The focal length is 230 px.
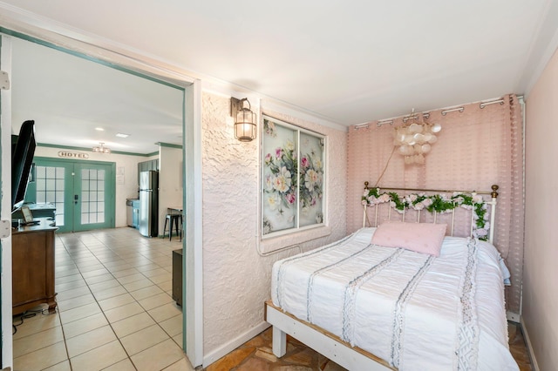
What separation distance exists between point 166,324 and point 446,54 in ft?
11.0

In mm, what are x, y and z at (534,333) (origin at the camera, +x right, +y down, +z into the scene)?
(1997, 1164, 1797)

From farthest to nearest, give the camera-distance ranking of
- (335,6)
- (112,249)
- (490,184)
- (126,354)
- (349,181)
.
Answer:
(112,249)
(349,181)
(490,184)
(126,354)
(335,6)

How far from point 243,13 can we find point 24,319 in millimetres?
3545

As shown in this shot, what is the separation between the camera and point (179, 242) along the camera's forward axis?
18.0 feet

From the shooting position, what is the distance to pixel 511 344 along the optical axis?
79.4 inches

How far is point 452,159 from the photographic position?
2.64 metres

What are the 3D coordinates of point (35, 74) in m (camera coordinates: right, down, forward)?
(-2.28, -1.04, 2.15)

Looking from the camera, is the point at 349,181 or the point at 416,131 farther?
the point at 349,181

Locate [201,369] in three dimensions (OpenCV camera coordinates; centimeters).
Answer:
(-60, 143, 177)

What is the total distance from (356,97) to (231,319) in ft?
8.05

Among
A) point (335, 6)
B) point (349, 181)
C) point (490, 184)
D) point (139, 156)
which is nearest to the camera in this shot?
point (335, 6)

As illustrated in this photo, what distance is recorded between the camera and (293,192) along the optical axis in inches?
109

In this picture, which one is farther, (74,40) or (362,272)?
(362,272)

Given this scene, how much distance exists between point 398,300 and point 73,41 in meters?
2.40

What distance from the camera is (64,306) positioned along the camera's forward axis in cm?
263

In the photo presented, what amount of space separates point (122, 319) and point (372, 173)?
3.46 meters

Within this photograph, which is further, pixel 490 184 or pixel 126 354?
pixel 490 184

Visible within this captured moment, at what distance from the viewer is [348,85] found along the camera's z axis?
211cm

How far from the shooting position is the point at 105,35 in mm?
1364

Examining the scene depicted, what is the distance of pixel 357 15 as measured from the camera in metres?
1.21

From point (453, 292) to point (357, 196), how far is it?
2018 mm

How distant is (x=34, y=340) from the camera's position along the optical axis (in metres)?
2.06
